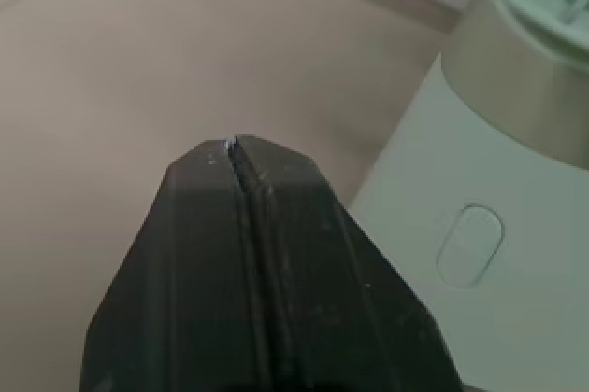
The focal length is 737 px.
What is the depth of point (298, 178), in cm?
7.6
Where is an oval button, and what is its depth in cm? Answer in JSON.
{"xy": [469, 245], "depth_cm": 17.6}
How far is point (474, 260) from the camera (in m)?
0.176
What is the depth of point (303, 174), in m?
0.078
